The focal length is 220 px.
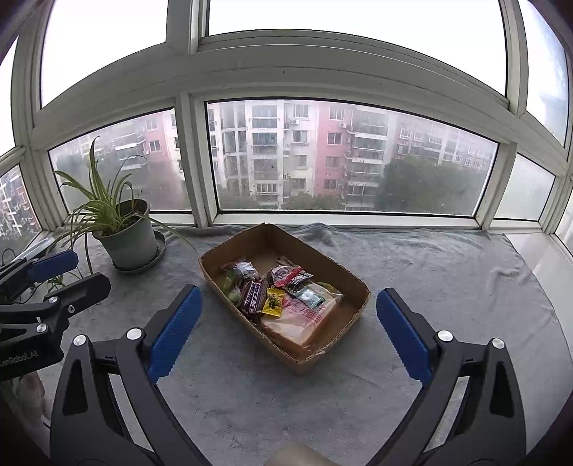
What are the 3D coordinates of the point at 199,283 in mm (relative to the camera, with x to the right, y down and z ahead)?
(-172, 110, 399)

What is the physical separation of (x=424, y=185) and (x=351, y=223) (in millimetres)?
244

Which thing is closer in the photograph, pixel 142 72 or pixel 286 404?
pixel 286 404

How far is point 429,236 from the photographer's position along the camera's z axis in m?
0.525

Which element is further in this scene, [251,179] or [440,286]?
[251,179]

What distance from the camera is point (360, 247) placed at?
1.610ft

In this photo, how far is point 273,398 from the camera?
0.232m

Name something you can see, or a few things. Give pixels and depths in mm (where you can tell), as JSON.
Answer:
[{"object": "grey cloth", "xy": [412, 257], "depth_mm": 459}, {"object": "cardboard box", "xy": [352, 309]}, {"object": "large pink-printed bag", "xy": [304, 318], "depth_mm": 290}, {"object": "yellow packet", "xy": [273, 302], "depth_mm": 317}, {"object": "potted plant", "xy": [123, 229]}, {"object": "dark bar wrapper", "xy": [253, 295], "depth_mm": 338}]

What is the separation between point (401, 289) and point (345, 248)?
0.527 ft

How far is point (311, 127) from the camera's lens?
0.447 m

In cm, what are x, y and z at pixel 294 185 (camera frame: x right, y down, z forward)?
(1.6, -9.9, 53.0)

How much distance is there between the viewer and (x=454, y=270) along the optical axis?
0.415 meters

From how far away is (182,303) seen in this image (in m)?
0.089

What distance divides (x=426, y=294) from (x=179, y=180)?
2.074 feet

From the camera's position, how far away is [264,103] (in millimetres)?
412

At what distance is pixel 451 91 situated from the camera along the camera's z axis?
1.002 feet

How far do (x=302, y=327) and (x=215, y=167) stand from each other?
40.2 cm

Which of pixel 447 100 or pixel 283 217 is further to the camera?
pixel 283 217
